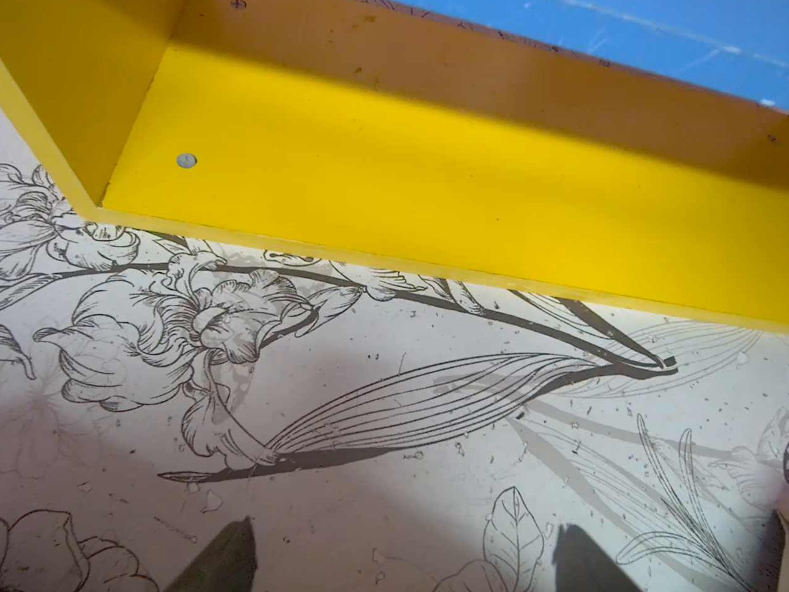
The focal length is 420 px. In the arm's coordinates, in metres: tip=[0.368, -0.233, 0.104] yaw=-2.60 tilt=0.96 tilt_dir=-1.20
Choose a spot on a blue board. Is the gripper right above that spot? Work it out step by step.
Blue board: pixel (757, 22)
Spot straight below the gripper: (346, 548)
Error right in the image ~ 0.103 m
Error up in the image ~ 0.136 m
Image right, in the arm's axes = (cos(yaw), sin(yaw)) = (cos(-2.60), sin(-2.60)) = (-0.857, -0.516)
Image up, in the arm's axes = (-sin(yaw), cos(yaw)) = (0.516, -0.857)
Move = error right * image right + error up * image up = 0.103 * (-0.857, -0.516) + 0.136 * (0.516, -0.857) = (-0.018, -0.170) m
New position = tip + move = (0.368, -0.233) + (-0.018, -0.170) = (0.350, -0.403) m
Length of the move = sqrt((-0.018)**2 + (-0.170)**2) = 0.171 m
Lined up (within 0.02 m)? 0.171 >= 0.02, so no
